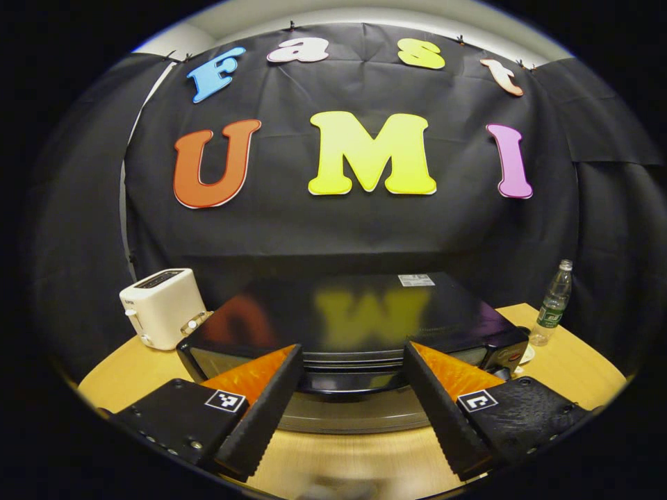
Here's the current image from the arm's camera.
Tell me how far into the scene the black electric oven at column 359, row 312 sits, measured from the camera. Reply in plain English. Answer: Estimated at 204mm.
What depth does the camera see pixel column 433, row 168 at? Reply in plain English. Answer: Roughly 491mm from the viewpoint.
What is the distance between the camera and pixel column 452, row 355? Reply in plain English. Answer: That's 127mm.
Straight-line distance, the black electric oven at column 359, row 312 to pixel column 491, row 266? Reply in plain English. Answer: Straight line: 527mm.
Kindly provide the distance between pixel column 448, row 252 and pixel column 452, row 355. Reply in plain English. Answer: It's about 442mm.
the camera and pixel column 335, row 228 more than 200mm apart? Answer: Yes.
